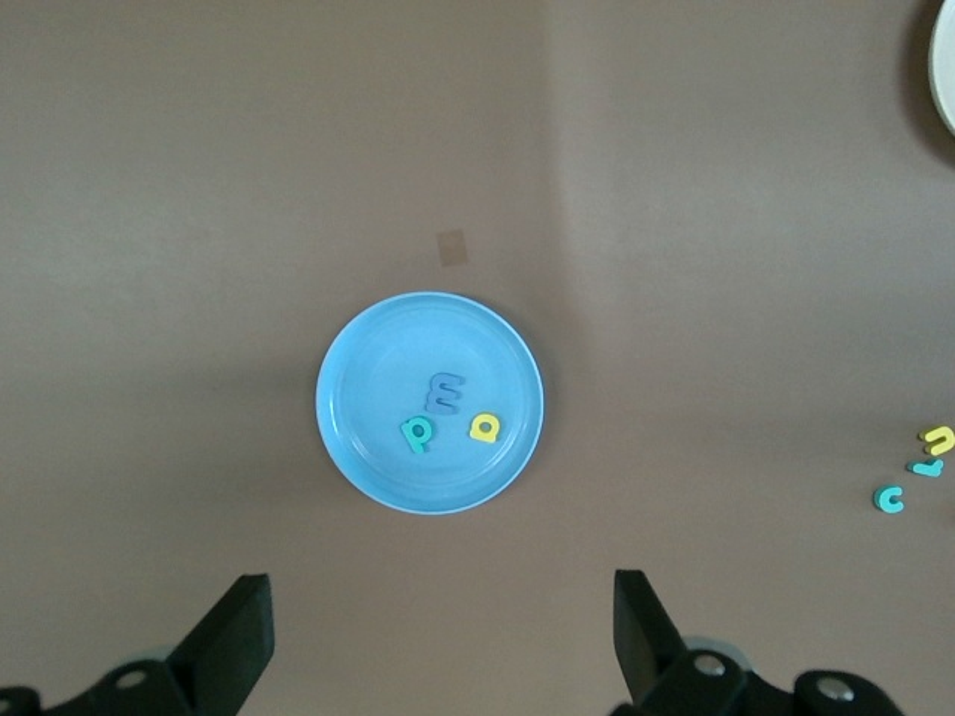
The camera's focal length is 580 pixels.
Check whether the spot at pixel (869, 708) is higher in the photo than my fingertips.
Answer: no
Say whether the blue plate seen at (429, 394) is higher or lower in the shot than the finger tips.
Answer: higher
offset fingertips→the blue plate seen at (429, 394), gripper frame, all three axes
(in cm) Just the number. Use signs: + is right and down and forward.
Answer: -4, +0, +36
